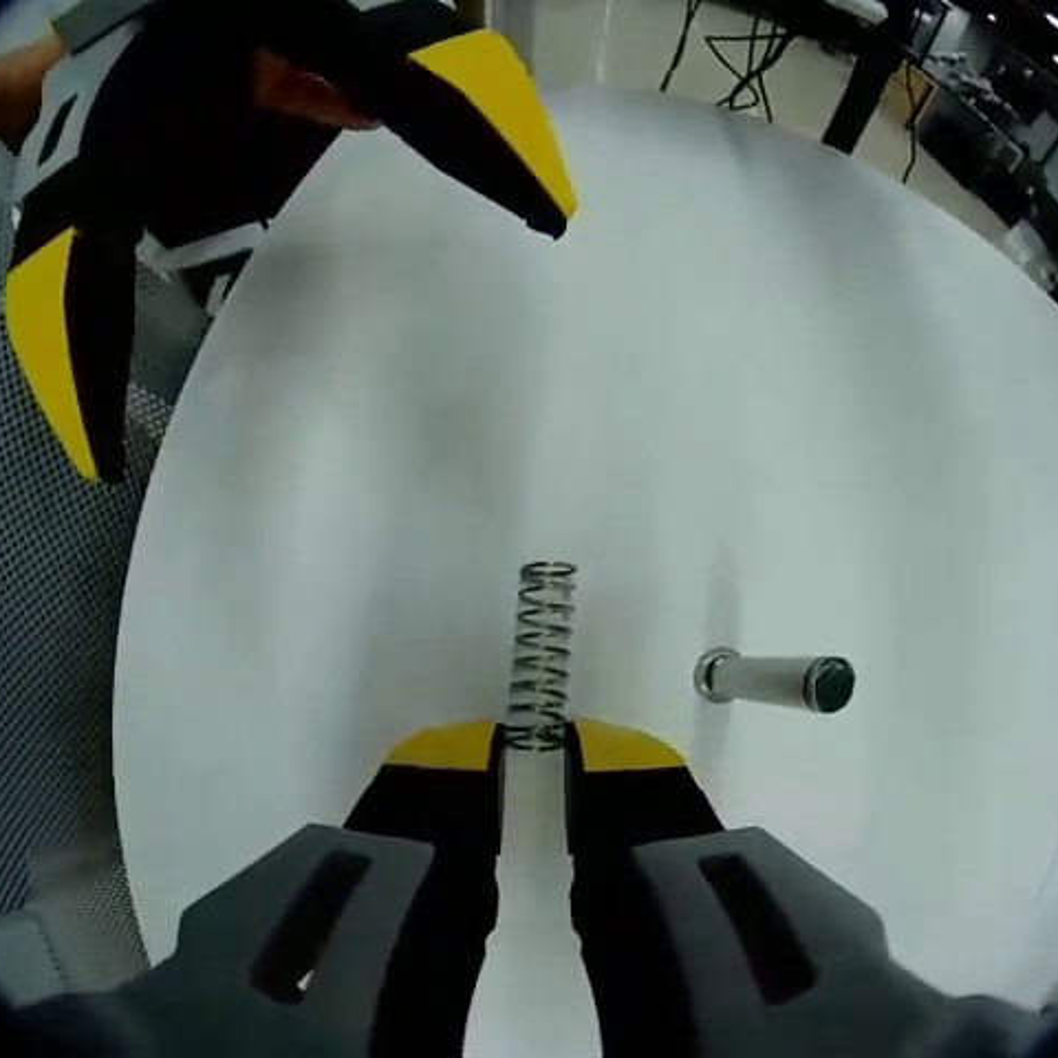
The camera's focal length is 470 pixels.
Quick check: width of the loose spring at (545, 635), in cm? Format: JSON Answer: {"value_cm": 1.5}
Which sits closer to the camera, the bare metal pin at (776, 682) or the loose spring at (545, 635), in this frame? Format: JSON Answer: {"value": "bare metal pin"}
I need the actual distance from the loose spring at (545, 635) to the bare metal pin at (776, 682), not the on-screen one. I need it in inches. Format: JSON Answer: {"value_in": 2.4}
